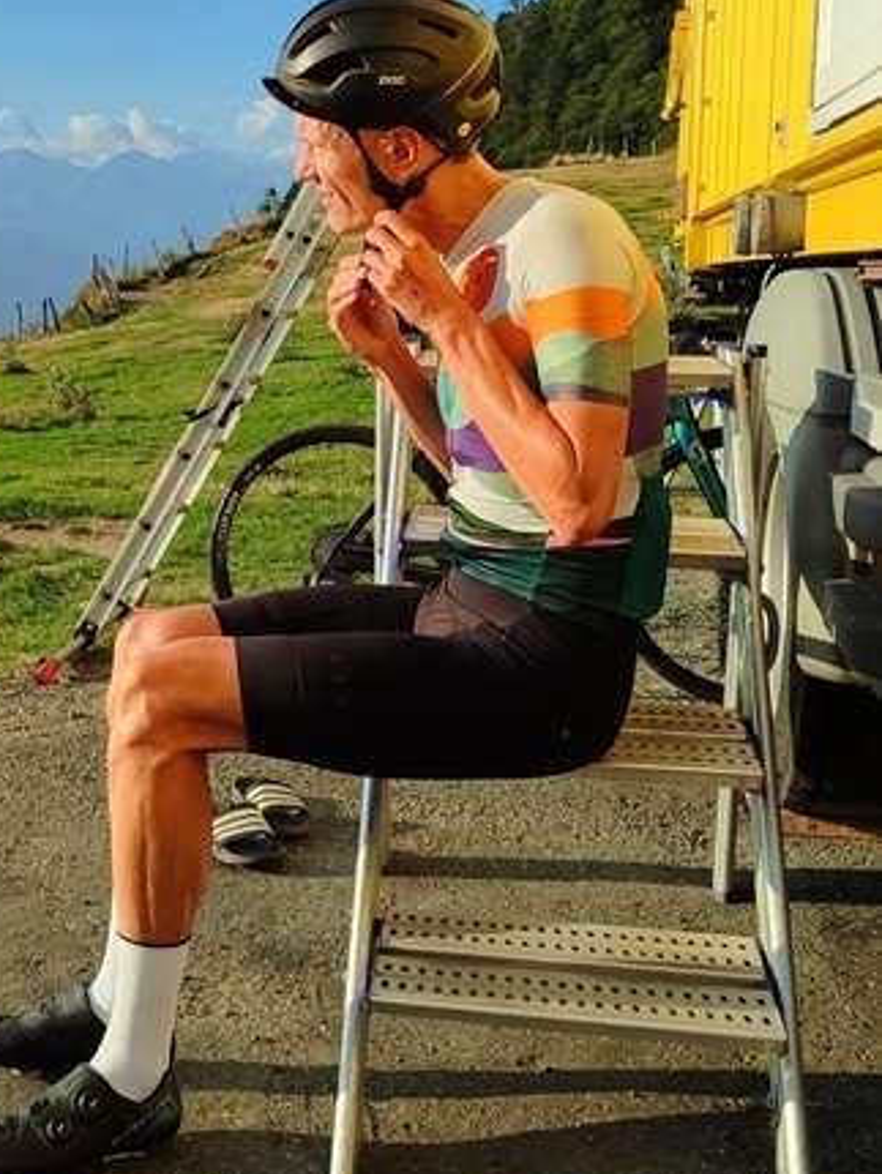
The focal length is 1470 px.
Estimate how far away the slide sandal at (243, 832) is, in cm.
418.4
